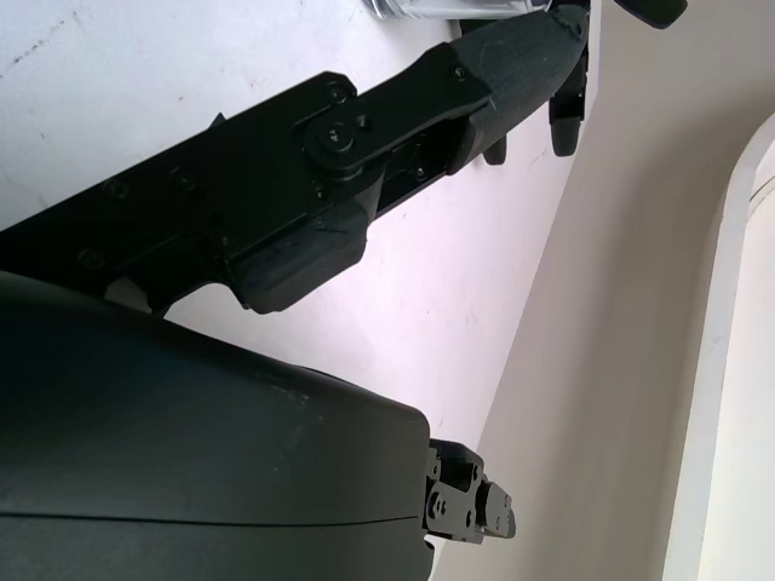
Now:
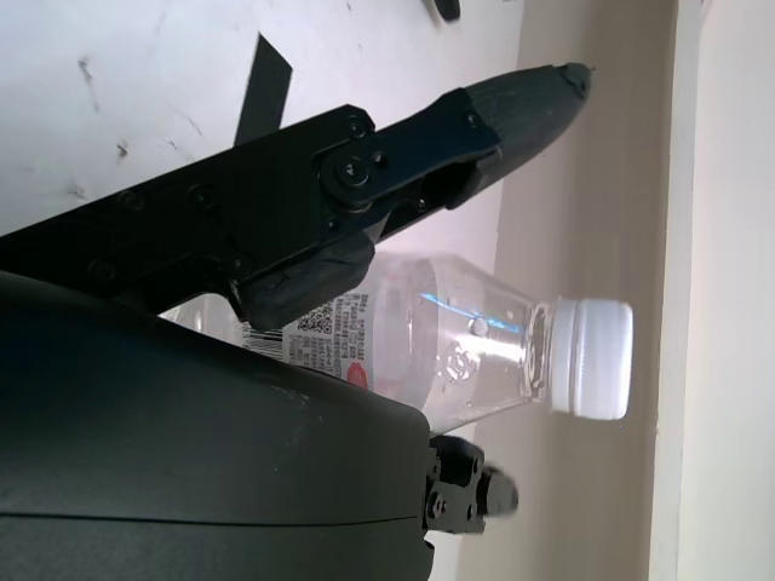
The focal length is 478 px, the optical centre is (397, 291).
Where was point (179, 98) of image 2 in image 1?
[36, 140]
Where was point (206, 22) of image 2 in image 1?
[125, 54]
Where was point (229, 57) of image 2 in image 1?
[152, 107]
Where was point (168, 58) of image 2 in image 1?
[32, 81]
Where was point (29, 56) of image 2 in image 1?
out of view
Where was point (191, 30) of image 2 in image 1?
[93, 57]
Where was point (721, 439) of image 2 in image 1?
out of view
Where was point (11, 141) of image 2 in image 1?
out of view
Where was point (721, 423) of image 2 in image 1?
out of view
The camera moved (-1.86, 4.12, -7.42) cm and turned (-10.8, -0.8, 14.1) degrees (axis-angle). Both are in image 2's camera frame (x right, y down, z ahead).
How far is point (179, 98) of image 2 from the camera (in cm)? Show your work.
Match in image 1: (36, 140)
Lens distortion: small
With the camera's turn undone = (36, 140) rotated by (10.8, 0.8, -14.1) degrees = (-14, 137)
Disparity in x = -14 − 179 = -193 px
Pixels from centre = -14 − 397 = -411 px
Depth = (focal length × move right − pixels from centre × move ahead) / disparity = (478 × (-1.86) − (-411) × (-7.42)) / (-193) = (-889.08 − 3049.62) / (-193) = -3938.7 / (-193) = 20.4 cm
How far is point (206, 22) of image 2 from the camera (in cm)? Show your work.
Match in image 1: (125, 54)
Lens distortion: small
With the camera's turn undone = (125, 54) rotated by (10.8, 0.8, -14.1) degrees = (40, 17)
Disparity in x = 40 − 206 = -166 px
Pixels from centre = 40 − 397 = -357 px
Depth = (focal length × move right − pixels from centre × move ahead) / disparity = (478 × (-1.86) − (-357) × (-7.42)) / (-166) = (-889.08 − 2648.94) / (-166) = -3538.02 / (-166) = 21.3 cm
